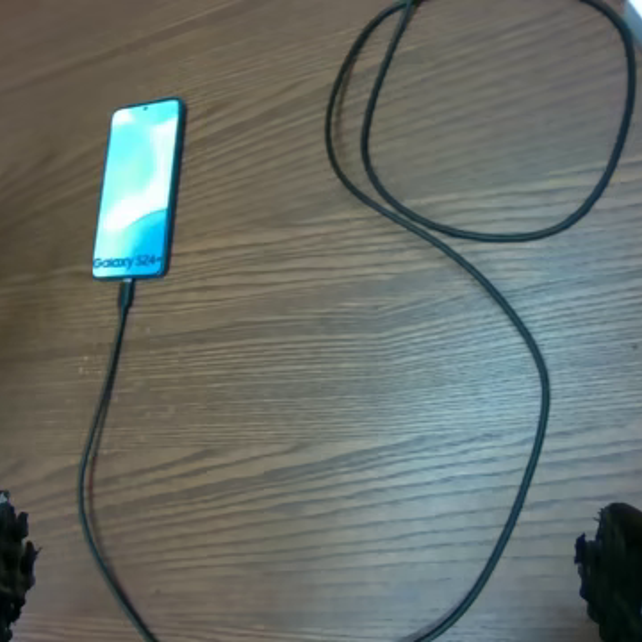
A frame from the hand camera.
Q: Range to the phone? Tell me briefly.
A: The estimated depth of the phone from the camera is 50.0 centimetres.
Q: Could you tell me how long the phone is in the real world? Tell me briefly.
A: Tip to tip, the phone measures about 15.6 centimetres.
